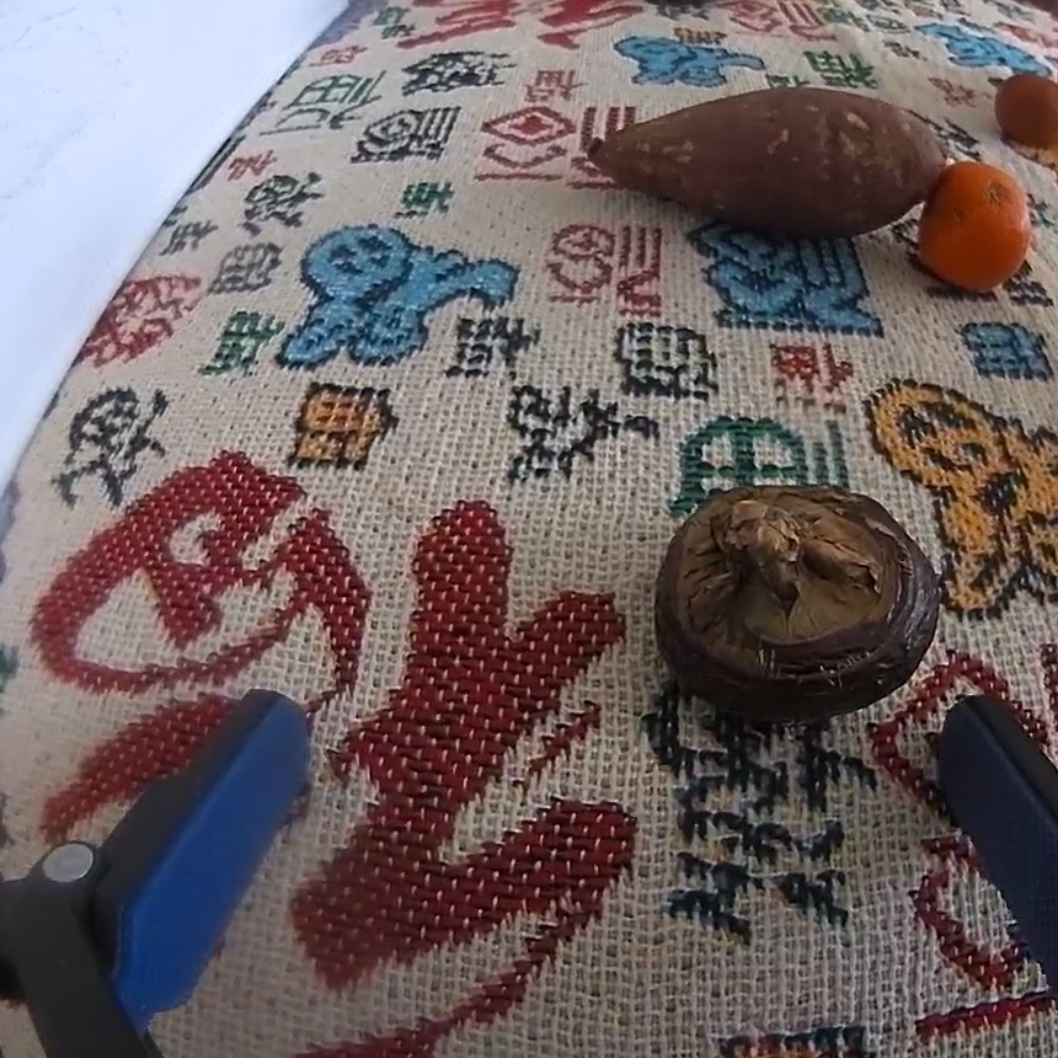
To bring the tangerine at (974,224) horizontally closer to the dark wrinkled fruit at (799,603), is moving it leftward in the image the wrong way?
no
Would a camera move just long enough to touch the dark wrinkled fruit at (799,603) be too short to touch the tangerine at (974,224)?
yes
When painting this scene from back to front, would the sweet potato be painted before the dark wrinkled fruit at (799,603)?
yes
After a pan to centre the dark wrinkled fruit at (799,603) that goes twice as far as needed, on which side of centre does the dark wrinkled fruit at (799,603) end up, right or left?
left
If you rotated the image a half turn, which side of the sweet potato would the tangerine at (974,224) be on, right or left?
left
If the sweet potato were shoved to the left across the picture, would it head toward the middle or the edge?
the middle
